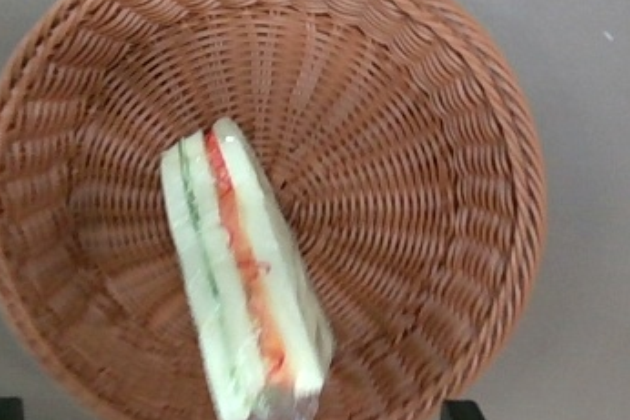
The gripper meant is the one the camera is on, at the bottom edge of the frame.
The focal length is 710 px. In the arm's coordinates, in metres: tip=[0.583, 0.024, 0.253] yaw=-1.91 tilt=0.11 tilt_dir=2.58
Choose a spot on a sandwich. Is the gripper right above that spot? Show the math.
Sandwich: at (243, 284)
Spot straight below the gripper: (275, 165)
Offset right in the picture ≈ -0.014 m
Offset up in the picture ≈ -0.039 m
Picture right, in the arm's axes = (cos(yaw), sin(yaw)) = (cos(-1.91), sin(-1.91)) = (-0.333, -0.943)
Picture up, in the arm's axes = (-sin(yaw), cos(yaw)) = (0.943, -0.333)
Move = offset right × picture right + offset up × picture up = -0.014 × (-0.333, -0.943) + (-0.039) × (0.943, -0.333) = (-0.032, 0.026) m
Goal = tip + move = (0.583, 0.024) + (-0.032, 0.026) = (0.551, 0.050) m
Length of the move = √((-0.032)² + 0.026²) = 0.041 m
Lined up (within 0.02 m)? 0.041 ≥ 0.02, so no
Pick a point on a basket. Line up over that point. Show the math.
Basket: at (468, 120)
Spot straight below the gripper: (275, 165)
Offset right in the picture ≈ 0.102 m
Offset up in the picture ≈ 0.026 m
Picture right, in the arm's axes = (cos(yaw), sin(yaw)) = (cos(-1.91), sin(-1.91)) = (-0.333, -0.943)
Picture up, in the arm's axes = (-sin(yaw), cos(yaw)) = (0.943, -0.333)
Move = offset right × picture right + offset up × picture up = 0.102 × (-0.333, -0.943) + 0.026 × (0.943, -0.333) = (-0.009, -0.105) m
Goal = tip + move = (0.583, 0.024) + (-0.009, -0.105) = (0.574, -0.081) m
Length of the move = √((-0.009)² + (-0.105)²) = 0.105 m
Lined up already (within 0.02 m)? 0.105 ≥ 0.02, so no
